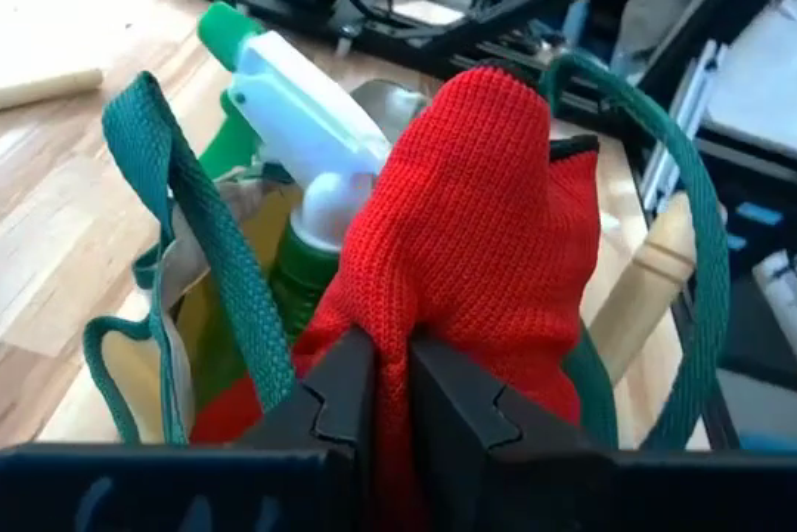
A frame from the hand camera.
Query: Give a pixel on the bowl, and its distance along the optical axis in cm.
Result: This image doesn't seem to have a bowl in it.
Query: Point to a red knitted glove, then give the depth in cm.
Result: column 478, row 222, 9.9 centimeters
